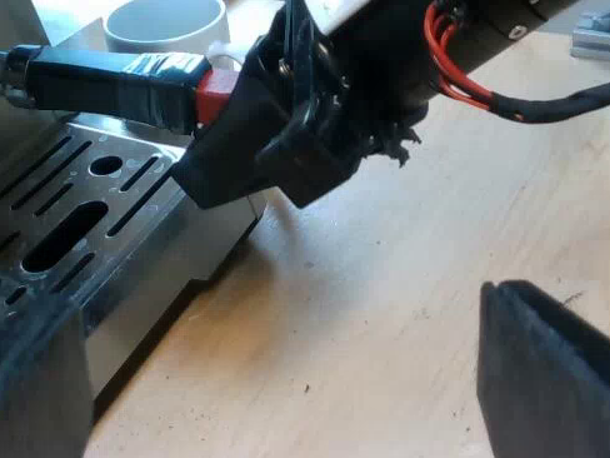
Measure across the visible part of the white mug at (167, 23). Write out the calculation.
True size: about 8.2 cm
Endpoints: (105, 23), (226, 23)
Apparent size = 226 - 105 = 121 px
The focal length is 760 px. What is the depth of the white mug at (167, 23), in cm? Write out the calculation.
Depth = focal length * true size / apparent size = 760 * 8.2 / 121 = 51.5 cm
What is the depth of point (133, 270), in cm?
35.6
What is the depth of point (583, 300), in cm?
38.2
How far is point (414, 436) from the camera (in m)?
0.33
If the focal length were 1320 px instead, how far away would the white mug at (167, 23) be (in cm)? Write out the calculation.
Depth = focal length * true size / apparent size = 1320 * 8.2 / 121 = 89.5 cm
